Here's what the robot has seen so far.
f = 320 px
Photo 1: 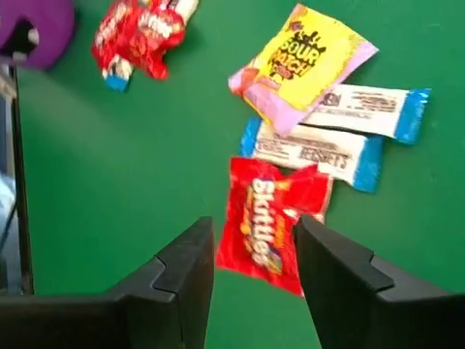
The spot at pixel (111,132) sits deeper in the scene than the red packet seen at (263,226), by 0.12 meters.
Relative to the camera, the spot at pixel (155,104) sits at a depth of 0.30 meters.
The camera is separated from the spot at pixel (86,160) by 0.34 meters.
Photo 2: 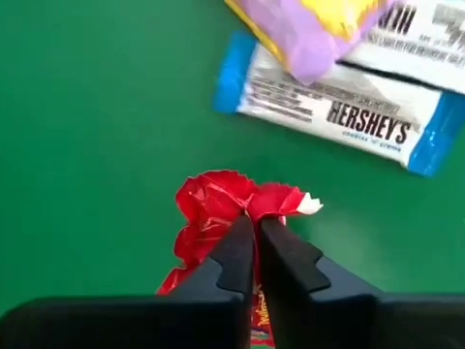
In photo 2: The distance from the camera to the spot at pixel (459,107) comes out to 0.12 meters.
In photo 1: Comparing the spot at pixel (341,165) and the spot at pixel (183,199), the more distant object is the spot at pixel (183,199).
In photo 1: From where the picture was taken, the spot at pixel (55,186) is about 0.36 meters away.
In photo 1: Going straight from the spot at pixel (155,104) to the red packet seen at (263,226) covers 0.17 meters.
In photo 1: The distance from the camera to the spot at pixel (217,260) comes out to 0.23 meters.
